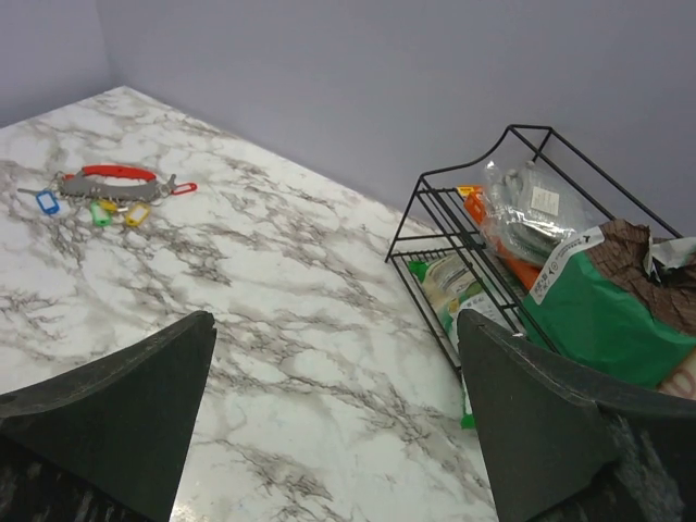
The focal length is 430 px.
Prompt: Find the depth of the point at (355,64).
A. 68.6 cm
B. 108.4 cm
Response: A

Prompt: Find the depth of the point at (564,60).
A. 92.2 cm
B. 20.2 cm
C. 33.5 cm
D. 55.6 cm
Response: D

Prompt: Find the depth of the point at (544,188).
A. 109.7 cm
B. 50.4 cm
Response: B

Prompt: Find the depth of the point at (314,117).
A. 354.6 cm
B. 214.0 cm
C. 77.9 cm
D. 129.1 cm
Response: C

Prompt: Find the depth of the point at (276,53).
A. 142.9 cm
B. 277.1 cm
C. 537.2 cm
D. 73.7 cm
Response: D

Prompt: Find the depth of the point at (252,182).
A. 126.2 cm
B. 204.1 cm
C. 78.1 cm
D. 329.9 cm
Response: C

